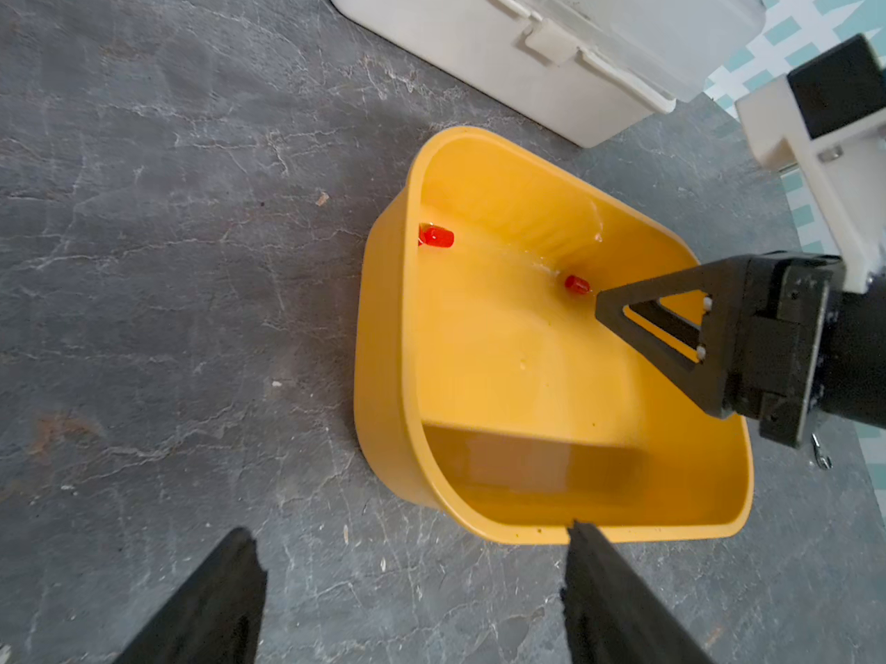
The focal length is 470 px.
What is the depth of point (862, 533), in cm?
49.5
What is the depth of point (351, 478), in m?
0.204
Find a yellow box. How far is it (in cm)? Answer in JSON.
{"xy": [521, 424], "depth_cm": 26.3}
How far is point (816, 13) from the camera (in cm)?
55.5
